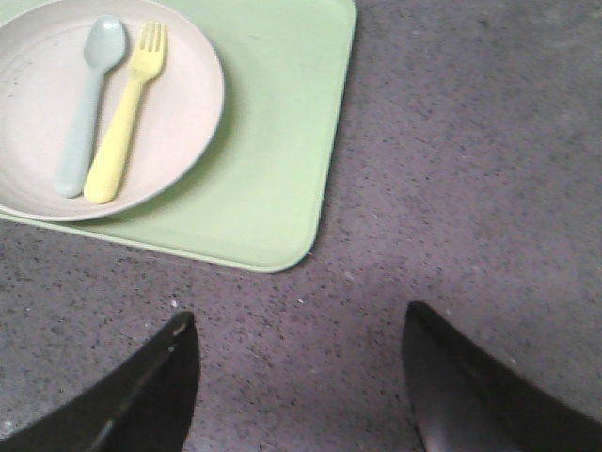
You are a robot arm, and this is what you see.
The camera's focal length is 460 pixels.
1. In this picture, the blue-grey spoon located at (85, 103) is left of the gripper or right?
left
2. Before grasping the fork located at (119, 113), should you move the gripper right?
nope
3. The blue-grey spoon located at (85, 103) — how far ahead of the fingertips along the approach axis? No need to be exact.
about 10in
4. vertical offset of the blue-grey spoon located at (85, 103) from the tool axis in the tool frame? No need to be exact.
1in up
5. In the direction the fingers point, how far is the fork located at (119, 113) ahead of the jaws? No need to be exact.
about 10in
